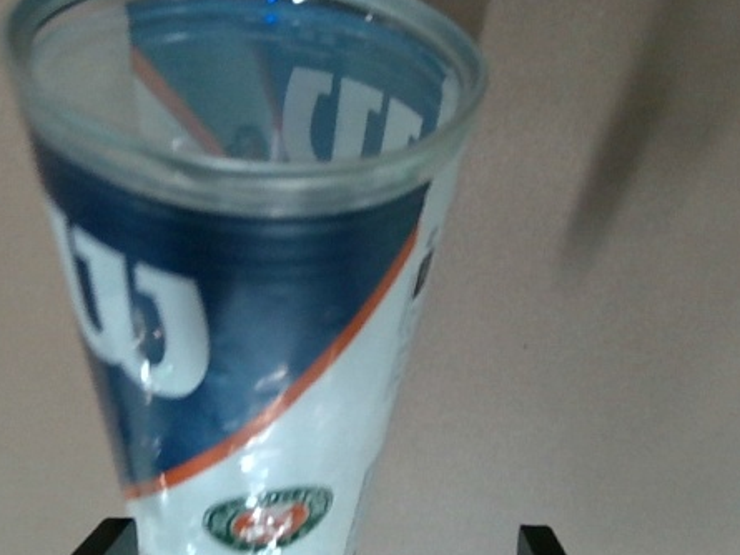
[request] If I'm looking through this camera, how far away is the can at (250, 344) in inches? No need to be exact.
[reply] About 4 in from the camera.
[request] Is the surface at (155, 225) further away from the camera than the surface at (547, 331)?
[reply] No.
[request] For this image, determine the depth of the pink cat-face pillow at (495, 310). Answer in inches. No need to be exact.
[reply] I don't see any pink cat-face pillow in this image.
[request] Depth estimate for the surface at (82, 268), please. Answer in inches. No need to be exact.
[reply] It's 4 in away.
